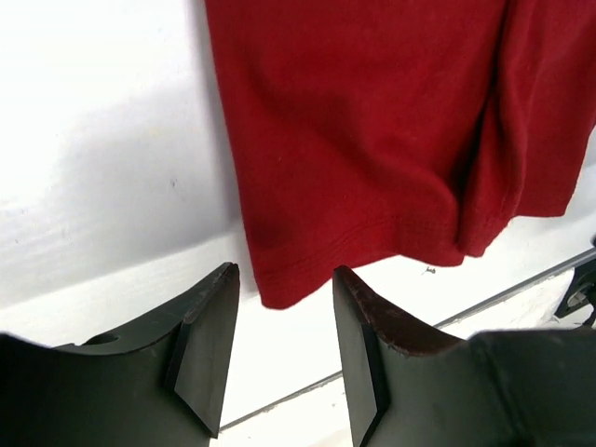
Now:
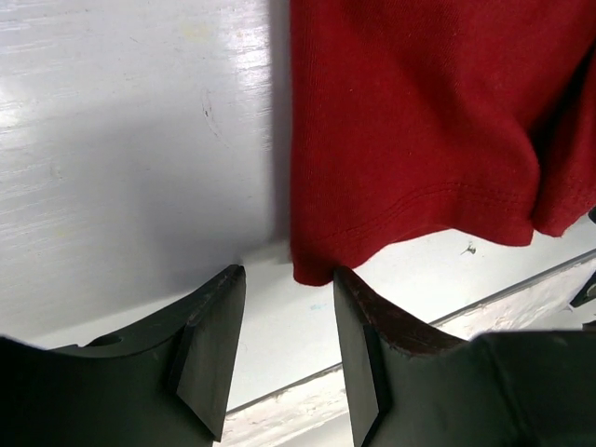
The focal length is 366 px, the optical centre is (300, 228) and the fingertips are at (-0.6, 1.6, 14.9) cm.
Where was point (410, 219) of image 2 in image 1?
[357, 249]
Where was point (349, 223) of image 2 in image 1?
[299, 256]
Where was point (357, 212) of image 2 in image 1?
[305, 247]
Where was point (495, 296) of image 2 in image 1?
[470, 311]
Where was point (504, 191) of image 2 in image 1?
[430, 222]
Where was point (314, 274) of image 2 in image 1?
[275, 299]
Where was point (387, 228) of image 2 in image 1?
[336, 258]
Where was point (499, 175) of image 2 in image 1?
[424, 210]
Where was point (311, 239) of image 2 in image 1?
[269, 270]
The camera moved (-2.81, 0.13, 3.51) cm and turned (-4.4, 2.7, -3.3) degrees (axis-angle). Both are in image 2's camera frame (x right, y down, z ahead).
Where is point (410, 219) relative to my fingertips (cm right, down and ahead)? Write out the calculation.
Same point in image 1: (357, 249)
Lens distortion: small
Corrected for the turn = (357, 249) rotated by (4.4, -2.7, 3.3) degrees = (339, 224)
Disparity in x = 339 - 410 = -71 px
Pixels from centre = 339 - 300 = 39 px
Depth = (focal length × move right - pixels from centre × move ahead) / disparity = (366 × (-2.81) - 39 × 3.51) / (-71) = (-1028.46 - 136.89) / (-71) = -1165.35 / (-71) = 16.4 cm
Right of the camera = (x - centre x) × depth / focal length = (410 - 300) × 16.4 / 366 = 4.9 cm
Down from the camera = (y - centre y) × depth / focal length = (219 - 228) × 16.4 / 366 = -0.4 cm
Offset = (right, down, depth) - fingertips = (4.9, -0.4, 16.4) - (-0.6, 1.6, 14.9) = (5.5, -2.0, 1.5) cm
Between the fingers? no
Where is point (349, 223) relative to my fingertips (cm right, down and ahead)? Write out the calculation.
Same point in image 1: (299, 256)
Lens distortion: small
Corrected for the turn = (299, 256) rotated by (4.4, -2.7, 3.3) degrees = (281, 227)
Disparity in x = 281 - 349 = -68 px
Pixels from centre = 281 - 300 = -19 px
Depth = (focal length × move right - pixels from centre × move ahead) / disparity = (366 × (-2.81) - (-19) × 3.51) / (-68) = (-1028.46 - (-66.69)) / (-68) = -961.77 / (-68) = 14.1 cm
Right of the camera = (x - centre x) × depth / focal length = (349 - 300) × 14.1 / 366 = 1.9 cm
Down from the camera = (y - centre y) × depth / focal length = (223 - 228) × 14.1 / 366 = -0.2 cm
Offset = (right, down, depth) - fingertips = (1.9, -0.2, 14.1) - (-0.6, 1.6, 14.9) = (2.5, -1.8, -0.8) cm
Between the fingers? maybe
